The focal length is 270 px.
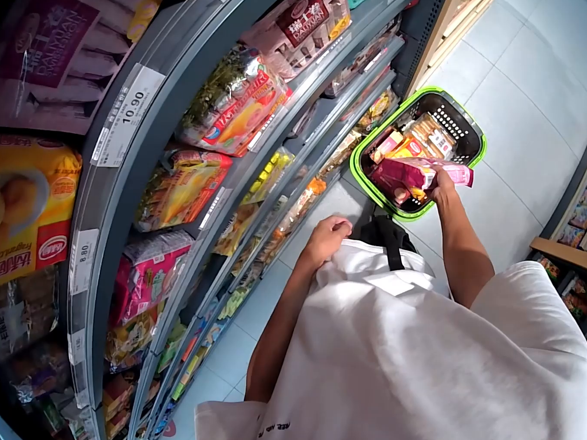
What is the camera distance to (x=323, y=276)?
1.418 ft

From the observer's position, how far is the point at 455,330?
0.217 meters

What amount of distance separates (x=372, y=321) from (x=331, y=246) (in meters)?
0.213

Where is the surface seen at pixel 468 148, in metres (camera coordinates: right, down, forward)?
(0.769, -0.341, 0.979)

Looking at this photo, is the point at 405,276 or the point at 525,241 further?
the point at 525,241

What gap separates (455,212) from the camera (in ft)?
1.566

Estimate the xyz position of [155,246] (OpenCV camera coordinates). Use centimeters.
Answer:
(-25.1, 4.3, 43.1)

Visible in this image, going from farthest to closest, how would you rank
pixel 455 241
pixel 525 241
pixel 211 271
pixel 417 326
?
pixel 525 241 > pixel 211 271 > pixel 455 241 > pixel 417 326

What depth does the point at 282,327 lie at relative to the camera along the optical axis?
413 millimetres

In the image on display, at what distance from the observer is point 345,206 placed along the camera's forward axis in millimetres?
1435

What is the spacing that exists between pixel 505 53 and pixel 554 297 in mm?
1677

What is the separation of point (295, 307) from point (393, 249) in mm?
204

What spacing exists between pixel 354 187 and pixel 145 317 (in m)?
1.176

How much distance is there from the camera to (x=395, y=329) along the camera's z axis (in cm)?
24.7

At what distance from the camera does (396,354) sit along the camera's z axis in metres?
0.206

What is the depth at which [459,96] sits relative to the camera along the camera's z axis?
119.2cm

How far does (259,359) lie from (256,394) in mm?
62

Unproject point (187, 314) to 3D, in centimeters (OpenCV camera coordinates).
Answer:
(-42.3, 35.1, 92.6)

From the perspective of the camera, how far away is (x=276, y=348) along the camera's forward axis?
1.297ft

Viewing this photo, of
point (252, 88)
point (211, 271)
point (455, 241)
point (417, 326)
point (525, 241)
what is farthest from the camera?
point (525, 241)

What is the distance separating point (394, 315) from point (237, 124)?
1.157 ft

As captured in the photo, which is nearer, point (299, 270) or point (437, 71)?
point (299, 270)
